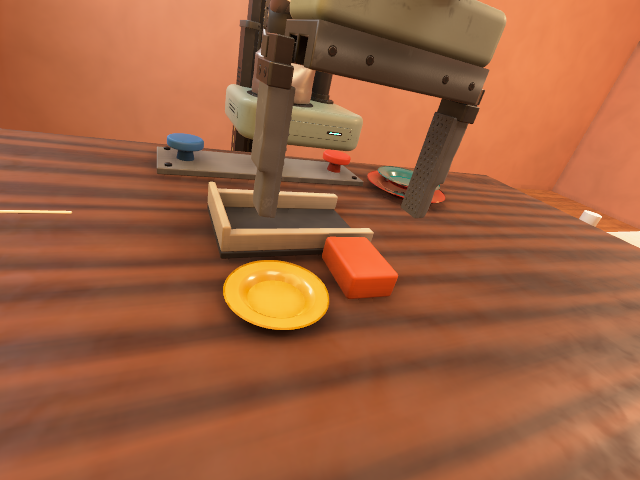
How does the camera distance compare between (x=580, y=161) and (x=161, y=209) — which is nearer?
(x=161, y=209)

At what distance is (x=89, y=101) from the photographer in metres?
2.141

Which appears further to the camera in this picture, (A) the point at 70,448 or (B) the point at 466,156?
(B) the point at 466,156

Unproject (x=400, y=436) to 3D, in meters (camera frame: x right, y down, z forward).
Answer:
(0.049, 0.119, 0.199)

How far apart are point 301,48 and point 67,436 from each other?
0.226m

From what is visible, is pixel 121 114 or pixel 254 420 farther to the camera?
pixel 121 114

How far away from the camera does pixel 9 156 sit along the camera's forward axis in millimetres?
409

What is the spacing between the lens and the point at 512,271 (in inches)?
16.87

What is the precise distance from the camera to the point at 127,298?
248 mm

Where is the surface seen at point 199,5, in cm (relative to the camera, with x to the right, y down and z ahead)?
(-77.4, -150.5, 210.1)

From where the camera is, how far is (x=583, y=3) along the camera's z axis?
3.219 meters

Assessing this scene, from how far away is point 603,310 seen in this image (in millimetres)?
389

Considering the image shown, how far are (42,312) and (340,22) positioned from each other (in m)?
0.256

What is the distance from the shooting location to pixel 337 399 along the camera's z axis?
21.1 cm

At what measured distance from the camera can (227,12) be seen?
2.175 m

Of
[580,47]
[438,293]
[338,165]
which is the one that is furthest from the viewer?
[580,47]

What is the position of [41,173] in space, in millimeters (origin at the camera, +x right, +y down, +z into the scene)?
(-331, -79, 389)

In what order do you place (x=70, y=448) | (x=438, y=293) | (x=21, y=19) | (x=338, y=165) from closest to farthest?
(x=70, y=448), (x=438, y=293), (x=338, y=165), (x=21, y=19)

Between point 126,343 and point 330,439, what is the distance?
0.143 metres

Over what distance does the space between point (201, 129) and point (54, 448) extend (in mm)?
2630

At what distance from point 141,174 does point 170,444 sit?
0.377 metres

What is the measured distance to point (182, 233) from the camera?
1.119 feet

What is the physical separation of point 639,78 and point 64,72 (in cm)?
562.7
